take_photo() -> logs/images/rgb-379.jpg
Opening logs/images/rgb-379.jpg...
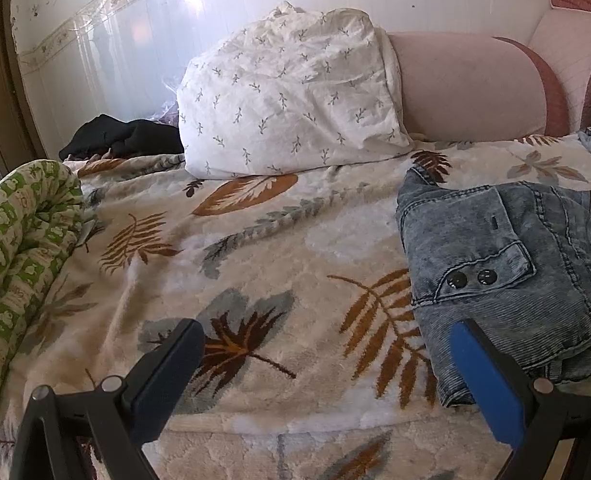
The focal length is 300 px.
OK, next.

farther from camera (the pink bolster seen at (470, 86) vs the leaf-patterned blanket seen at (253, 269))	the pink bolster
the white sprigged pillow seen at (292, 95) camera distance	0.403 m
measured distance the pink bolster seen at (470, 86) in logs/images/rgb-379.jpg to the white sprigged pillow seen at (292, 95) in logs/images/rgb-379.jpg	0.341 m
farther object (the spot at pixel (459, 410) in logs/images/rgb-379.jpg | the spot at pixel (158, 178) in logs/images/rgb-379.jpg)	the spot at pixel (158, 178) in logs/images/rgb-379.jpg
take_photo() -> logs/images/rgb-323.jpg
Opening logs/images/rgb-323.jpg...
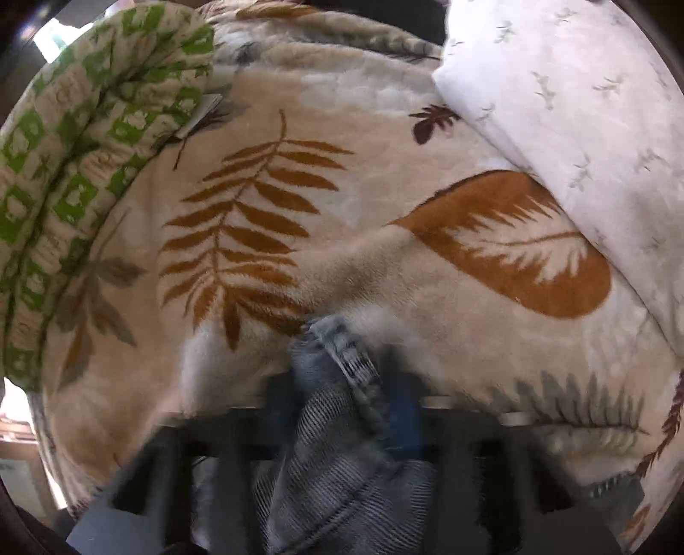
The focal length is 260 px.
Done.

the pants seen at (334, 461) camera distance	0.094 m
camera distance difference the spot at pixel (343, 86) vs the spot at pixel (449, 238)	0.041 m
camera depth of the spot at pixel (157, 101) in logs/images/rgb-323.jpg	0.149 m
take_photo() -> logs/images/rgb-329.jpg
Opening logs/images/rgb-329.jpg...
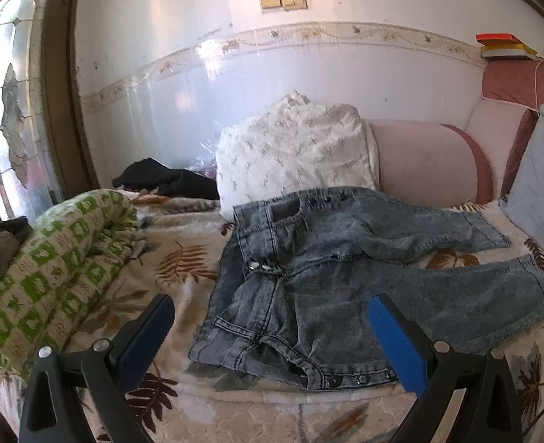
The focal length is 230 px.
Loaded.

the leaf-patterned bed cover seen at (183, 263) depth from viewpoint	0.427 m
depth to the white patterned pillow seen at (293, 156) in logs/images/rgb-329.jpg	0.501 m
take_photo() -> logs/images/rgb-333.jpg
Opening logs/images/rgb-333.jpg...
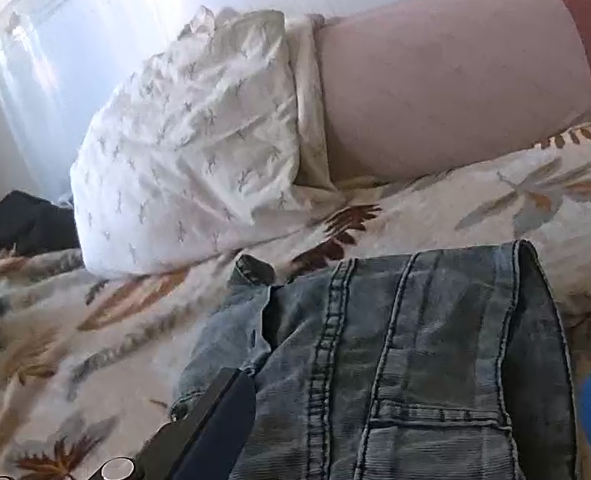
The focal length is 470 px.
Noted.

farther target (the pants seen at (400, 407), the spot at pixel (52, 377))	the spot at pixel (52, 377)
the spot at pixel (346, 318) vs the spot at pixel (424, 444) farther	the spot at pixel (346, 318)
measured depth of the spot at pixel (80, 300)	0.633 m
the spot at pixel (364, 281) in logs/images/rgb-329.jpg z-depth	0.311 m
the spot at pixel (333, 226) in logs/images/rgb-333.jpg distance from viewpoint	0.509 m
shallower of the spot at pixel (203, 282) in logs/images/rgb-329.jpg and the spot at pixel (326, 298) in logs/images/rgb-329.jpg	the spot at pixel (326, 298) in logs/images/rgb-329.jpg
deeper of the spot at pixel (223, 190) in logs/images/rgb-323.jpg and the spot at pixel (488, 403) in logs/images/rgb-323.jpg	the spot at pixel (223, 190) in logs/images/rgb-323.jpg
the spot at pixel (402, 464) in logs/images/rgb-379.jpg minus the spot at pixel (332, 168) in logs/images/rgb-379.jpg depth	-0.304 m
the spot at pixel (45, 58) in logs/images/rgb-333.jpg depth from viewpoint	0.936 m
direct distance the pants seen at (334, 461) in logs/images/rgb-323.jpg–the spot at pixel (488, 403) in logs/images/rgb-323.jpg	0.075 m
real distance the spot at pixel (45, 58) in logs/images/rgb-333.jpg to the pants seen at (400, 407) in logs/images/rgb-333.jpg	1.097 m
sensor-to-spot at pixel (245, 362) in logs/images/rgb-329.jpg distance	0.213 m
